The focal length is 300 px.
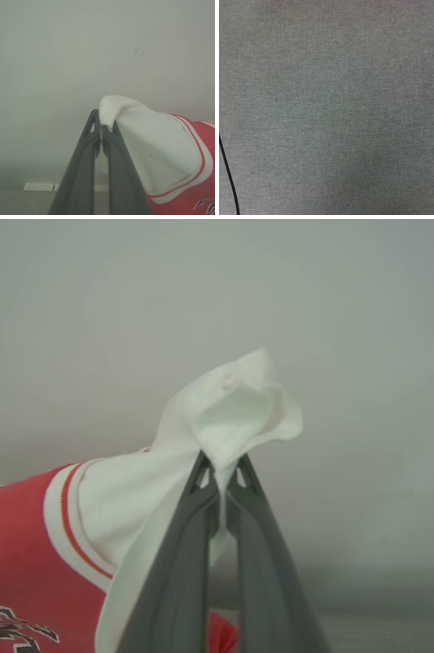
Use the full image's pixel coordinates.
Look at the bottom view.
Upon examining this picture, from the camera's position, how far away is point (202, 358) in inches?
10.36

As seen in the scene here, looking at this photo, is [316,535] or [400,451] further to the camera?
[316,535]

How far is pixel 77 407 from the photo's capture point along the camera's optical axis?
0.305m

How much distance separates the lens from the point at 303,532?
39.2cm

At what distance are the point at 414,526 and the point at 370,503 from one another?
0.244 ft

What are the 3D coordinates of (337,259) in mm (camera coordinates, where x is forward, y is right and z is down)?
(210, 88, -129)

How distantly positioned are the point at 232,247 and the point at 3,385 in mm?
260

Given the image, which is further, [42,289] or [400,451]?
[400,451]

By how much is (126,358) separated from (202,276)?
9.9 cm

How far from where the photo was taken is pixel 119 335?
257mm

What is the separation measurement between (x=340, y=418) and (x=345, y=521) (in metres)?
0.158

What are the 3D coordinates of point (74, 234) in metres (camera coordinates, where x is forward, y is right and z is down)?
(0.214, -0.106, -0.150)

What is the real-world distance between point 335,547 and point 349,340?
0.287m

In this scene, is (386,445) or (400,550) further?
(400,550)

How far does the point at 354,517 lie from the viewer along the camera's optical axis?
36.8 cm

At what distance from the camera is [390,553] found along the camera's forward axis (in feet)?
1.320

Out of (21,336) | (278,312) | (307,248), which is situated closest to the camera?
(307,248)

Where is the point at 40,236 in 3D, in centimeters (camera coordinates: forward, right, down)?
(21.6, -13.4, -15.1)

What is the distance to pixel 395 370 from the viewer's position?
25.4cm

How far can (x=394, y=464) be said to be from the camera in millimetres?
313

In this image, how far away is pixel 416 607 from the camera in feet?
1.493

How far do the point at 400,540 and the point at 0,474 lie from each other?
1.746ft

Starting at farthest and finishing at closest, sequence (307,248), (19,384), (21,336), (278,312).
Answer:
1. (19,384)
2. (21,336)
3. (278,312)
4. (307,248)
